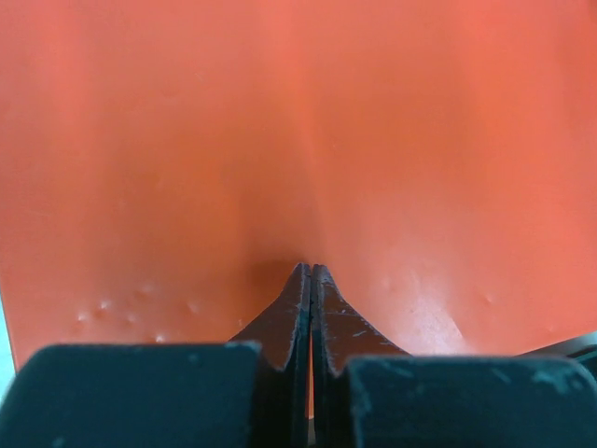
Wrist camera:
> Pick the farther one: the spot at <414, 133> or the spot at <19, 257>. Answer in a sentence.
The spot at <414, 133> is further.
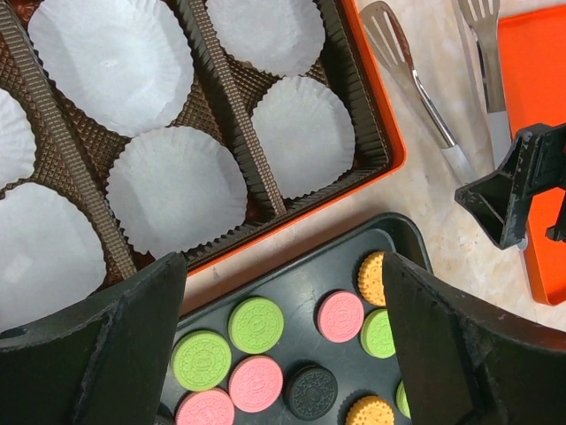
> Pick the farther one: the spot at <358, 226> or the spot at <9, 185>. Answer in a sentence.
The spot at <358, 226> is further.
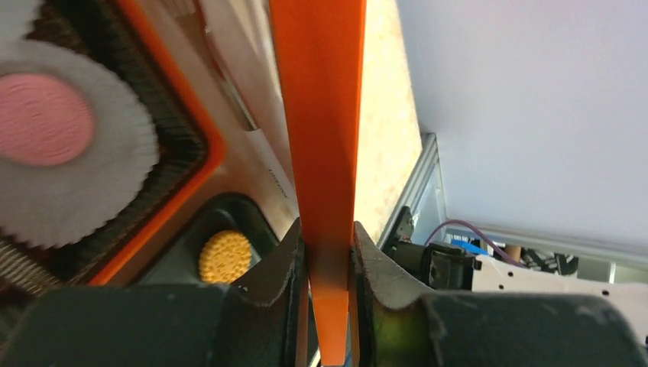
> Pick the farther one: the spot at <359, 242> or the spot at <238, 276>. Answer in a sentence.
The spot at <238, 276> is further.
